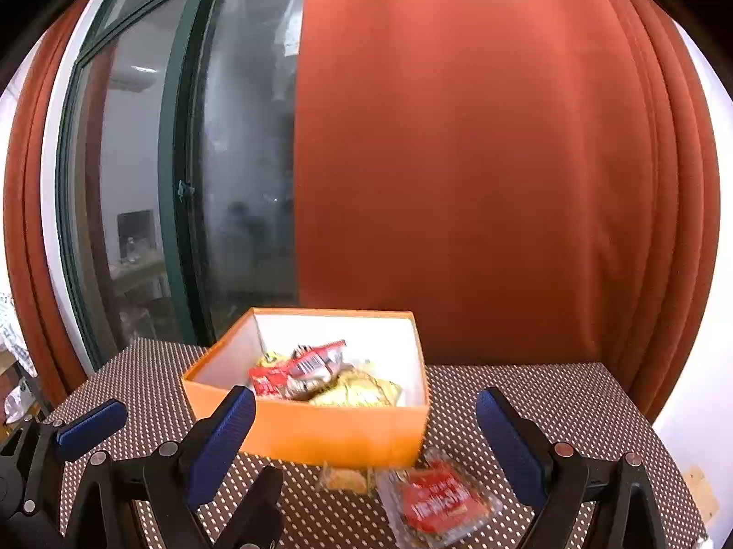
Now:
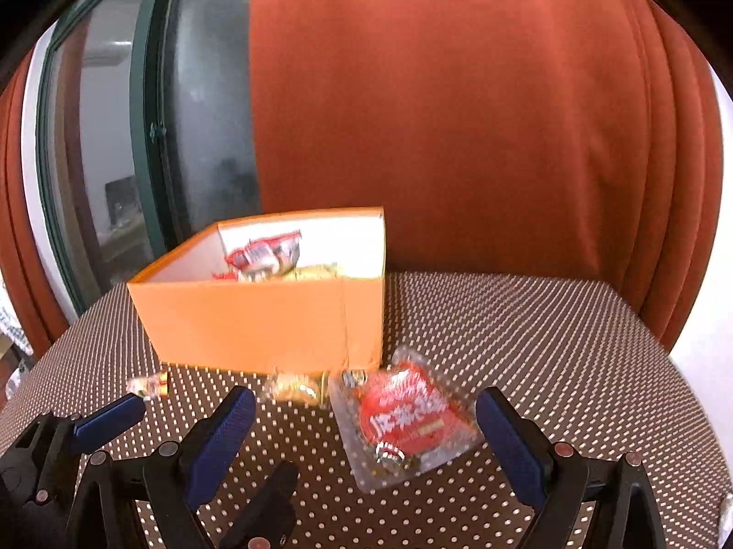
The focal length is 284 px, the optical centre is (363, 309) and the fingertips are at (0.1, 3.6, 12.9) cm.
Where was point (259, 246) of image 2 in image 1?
[311, 357]
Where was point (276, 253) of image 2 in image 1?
[327, 364]
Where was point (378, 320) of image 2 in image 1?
[420, 434]
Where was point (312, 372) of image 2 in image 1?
[359, 468]
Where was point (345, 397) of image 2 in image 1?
[391, 490]
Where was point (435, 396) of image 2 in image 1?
[461, 489]
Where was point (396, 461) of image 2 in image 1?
[430, 535]
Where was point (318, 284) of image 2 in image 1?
[374, 412]
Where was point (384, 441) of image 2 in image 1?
[422, 522]
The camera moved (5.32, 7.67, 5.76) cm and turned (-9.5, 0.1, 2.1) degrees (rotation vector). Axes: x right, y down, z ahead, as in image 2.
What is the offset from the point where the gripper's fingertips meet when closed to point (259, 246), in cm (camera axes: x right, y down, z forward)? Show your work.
Same point in image 1: (311, 357)
Lens distortion: too large to triangulate
Depth by eye: about 30.5 cm
Right of the camera: about -11.9 cm
Down from the camera: about -7.2 cm
From the fingertips = (right, down, depth) - fingertips = (-11.9, -7.2, 30.5) - (0.1, 3.6, 12.9) = (-12.0, -10.8, 17.6) cm
Is that point where the fingertips would close? no
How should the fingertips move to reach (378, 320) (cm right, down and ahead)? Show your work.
Same point in image 1: (420, 434)
Lens distortion: too large to triangulate
Depth by eye: about 25.0 cm
Right of the camera = (x - centre x) * depth / focal length = (378 - 363) * 25.0 / 284 = 1.3 cm
Down from the camera = (y - centre y) * depth / focal length = (320 - 309) * 25.0 / 284 = 1.0 cm
From the fingertips = (right, down, depth) - fingertips = (1.3, 1.0, 25.0) - (0.1, 3.6, 12.9) = (1.2, -2.6, 12.1) cm
Is that point where the fingertips would close? no
